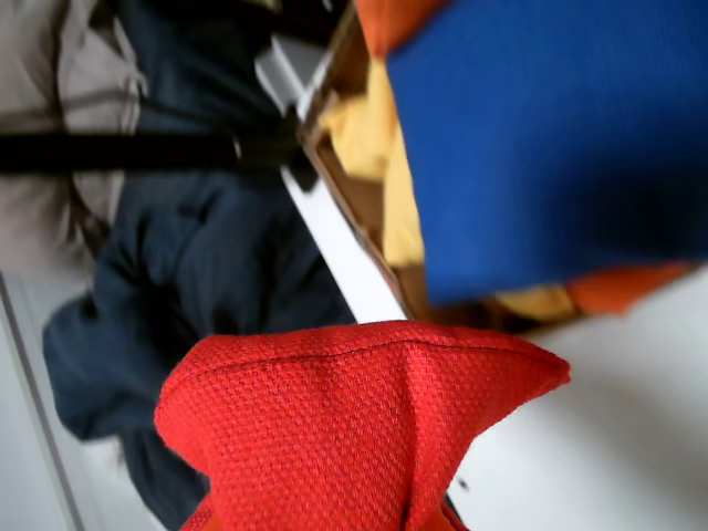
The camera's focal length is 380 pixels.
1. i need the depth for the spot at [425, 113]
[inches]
It's about 4.9 in away.
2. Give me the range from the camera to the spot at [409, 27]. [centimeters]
11.9 cm or so.
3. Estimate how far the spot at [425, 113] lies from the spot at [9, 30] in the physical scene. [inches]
They're about 27.8 in apart.
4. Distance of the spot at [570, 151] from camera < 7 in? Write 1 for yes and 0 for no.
1
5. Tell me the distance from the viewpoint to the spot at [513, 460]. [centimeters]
Approximately 26.4 cm.
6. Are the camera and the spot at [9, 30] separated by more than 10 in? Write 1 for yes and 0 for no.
1
